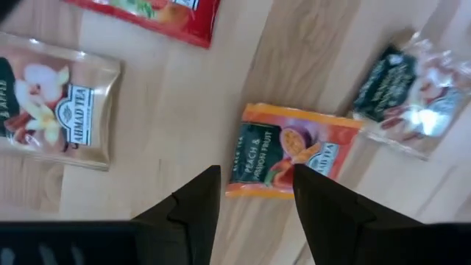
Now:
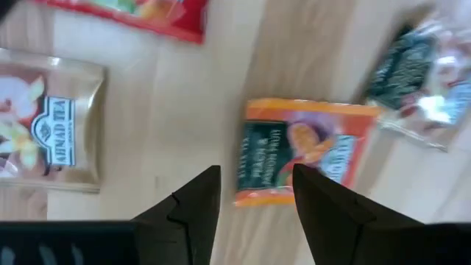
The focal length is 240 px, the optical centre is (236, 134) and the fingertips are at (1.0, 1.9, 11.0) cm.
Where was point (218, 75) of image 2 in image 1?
[221, 78]
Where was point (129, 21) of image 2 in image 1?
[145, 24]
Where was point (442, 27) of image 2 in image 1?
[423, 49]
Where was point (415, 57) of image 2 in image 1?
[397, 75]
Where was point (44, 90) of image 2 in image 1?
[69, 79]
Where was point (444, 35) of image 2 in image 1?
[424, 56]
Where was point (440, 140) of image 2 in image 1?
[421, 150]
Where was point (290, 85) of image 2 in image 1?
[284, 92]
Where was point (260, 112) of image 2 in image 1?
[256, 116]
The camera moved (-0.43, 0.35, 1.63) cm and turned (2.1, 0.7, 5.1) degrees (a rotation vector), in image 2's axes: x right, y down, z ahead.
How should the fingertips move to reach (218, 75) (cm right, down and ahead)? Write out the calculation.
Same point in image 1: (221, 78)
Lens distortion: small
Corrected for the turn = (221, 78) rotated by (-2.1, -0.7, -5.1) degrees = (214, 89)
Parallax in y = 89 - 75 = 14 px
Pixels from centre = 89 - 134 = -45 px
Depth = (focal length · move down - pixels from centre · move ahead) / parallax = (240 · 0.35 - (-45) · 1.63) / 14 = (84 - (-73.35)) / 14 = 157.35 / 14 = 11.2 cm
Right of the camera = (x - centre x) · depth / focal length = (218 - 236) · 11.2 / 240 = -0.8 cm
Down from the camera = (y - centre y) · depth / focal length = (75 - 134) · 11.2 / 240 = -2.8 cm
From the fingertips = (right, down, depth) - fingertips = (-0.8, -2.8, 11.2) - (1.0, 1.9, 11.0) = (-1.8, -4.7, 0.2) cm
Is that point where the fingertips would close? no
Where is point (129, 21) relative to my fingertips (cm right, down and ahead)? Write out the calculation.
Same point in image 1: (145, 24)
Lens distortion: small
Corrected for the turn = (145, 24) rotated by (-2.1, -0.7, -5.1) degrees = (134, 42)
Parallax in y = 42 - 21 = 21 px
Pixels from centre = 42 - 134 = -92 px
Depth = (focal length · move down - pixels from centre · move ahead) / parallax = (240 · 0.35 - (-92) · 1.63) / 21 = (84 - (-149.96)) / 21 = 233.96 / 21 = 11.1 cm
Right of the camera ≈ -5.1 cm
Down from the camera ≈ -5.3 cm
From the fingertips = (right, down, depth) - fingertips = (-5.1, -5.3, 11.1) - (1.0, 1.9, 11.0) = (-6.1, -7.2, 0.1) cm
Is that point where the fingertips would close? no
